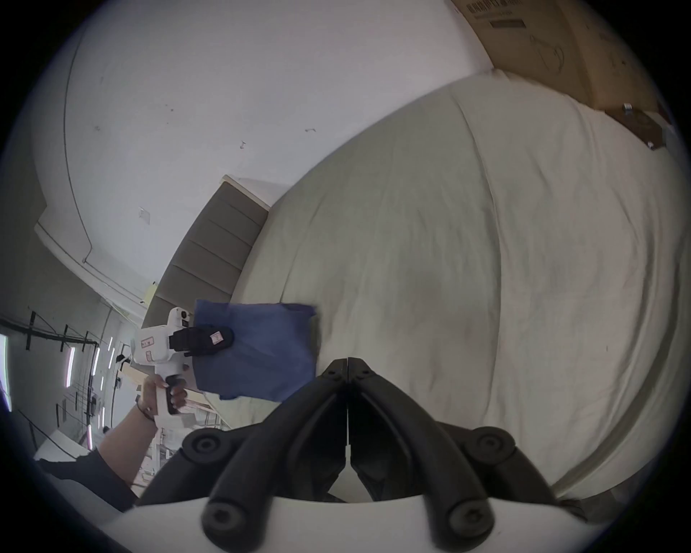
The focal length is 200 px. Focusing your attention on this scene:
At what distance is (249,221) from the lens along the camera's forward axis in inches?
43.90

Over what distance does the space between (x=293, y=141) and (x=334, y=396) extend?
1.143m

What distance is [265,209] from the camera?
4.034 ft

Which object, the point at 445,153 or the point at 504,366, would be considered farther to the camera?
the point at 445,153

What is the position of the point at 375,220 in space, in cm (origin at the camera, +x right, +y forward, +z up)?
(6.1, 40.4, 11.4)

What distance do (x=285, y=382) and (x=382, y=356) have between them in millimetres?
177

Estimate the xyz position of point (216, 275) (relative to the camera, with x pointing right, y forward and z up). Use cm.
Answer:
(-63.4, 88.1, 0.6)

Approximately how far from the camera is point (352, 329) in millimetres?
312

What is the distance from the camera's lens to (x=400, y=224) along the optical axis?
0.350 meters

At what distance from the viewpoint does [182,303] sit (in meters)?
0.711

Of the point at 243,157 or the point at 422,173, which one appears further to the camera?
the point at 243,157

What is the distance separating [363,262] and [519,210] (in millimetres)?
273

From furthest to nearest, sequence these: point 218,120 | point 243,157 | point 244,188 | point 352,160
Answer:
point 244,188 → point 243,157 → point 218,120 → point 352,160

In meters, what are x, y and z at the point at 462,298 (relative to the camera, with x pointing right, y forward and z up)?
(0.141, 0.219, -0.026)

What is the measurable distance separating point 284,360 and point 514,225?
408 millimetres

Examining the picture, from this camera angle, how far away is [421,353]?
223 millimetres

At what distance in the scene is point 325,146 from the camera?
916 millimetres

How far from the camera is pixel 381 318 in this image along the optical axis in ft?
0.942

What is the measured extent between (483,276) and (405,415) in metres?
0.217

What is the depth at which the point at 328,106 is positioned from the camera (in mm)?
730

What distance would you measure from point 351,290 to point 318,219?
322 mm

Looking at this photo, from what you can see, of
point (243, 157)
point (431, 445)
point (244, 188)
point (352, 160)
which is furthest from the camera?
point (244, 188)

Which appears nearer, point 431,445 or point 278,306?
point 431,445
